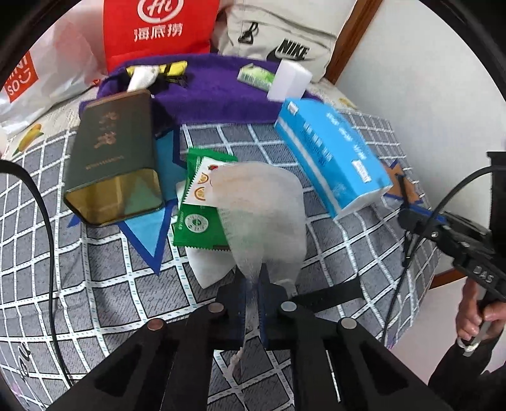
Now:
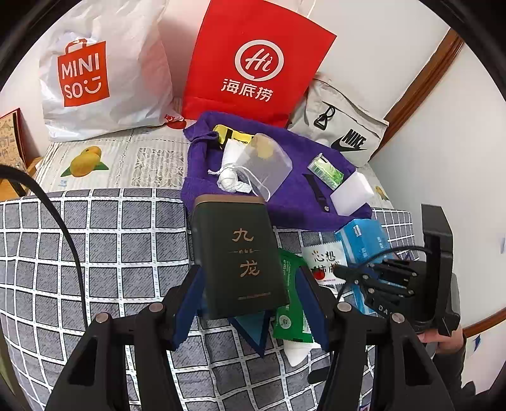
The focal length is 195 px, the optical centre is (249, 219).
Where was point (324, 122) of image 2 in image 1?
[250, 38]
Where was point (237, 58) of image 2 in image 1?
[139, 9]
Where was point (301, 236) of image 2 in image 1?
[221, 131]
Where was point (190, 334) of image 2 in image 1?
[76, 244]
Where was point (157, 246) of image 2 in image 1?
[63, 169]
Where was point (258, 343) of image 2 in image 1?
[153, 254]
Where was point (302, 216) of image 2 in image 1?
[209, 103]
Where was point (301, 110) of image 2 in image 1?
[225, 35]
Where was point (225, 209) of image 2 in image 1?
[102, 105]
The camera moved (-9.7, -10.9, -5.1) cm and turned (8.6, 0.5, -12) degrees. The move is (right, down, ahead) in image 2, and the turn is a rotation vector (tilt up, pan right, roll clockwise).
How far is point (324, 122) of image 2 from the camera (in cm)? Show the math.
Match in image 1: (250, 38)
Lens distortion: too large to triangulate
Depth by eye ≈ 38.3 cm
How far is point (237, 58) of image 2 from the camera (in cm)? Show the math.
Match in image 1: (139, 9)
Lens distortion: too large to triangulate
Depth by eye ≈ 24.3 cm
